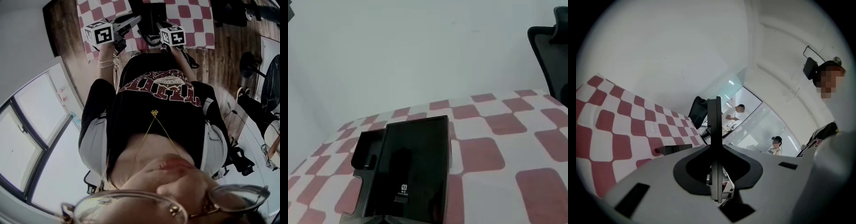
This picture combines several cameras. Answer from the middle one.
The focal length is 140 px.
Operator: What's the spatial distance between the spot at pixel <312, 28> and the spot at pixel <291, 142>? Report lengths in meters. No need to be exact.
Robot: ~1.10 meters
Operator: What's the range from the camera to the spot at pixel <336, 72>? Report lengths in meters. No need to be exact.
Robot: About 1.02 meters.
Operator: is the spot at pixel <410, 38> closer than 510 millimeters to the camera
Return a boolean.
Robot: false
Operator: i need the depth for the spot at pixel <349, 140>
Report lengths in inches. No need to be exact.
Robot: Its depth is about 15 inches.
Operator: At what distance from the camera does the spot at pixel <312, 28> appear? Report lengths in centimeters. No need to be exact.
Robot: Depth: 85 centimeters.
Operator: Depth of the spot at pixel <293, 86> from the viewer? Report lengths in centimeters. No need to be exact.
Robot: Close to 103 centimeters.
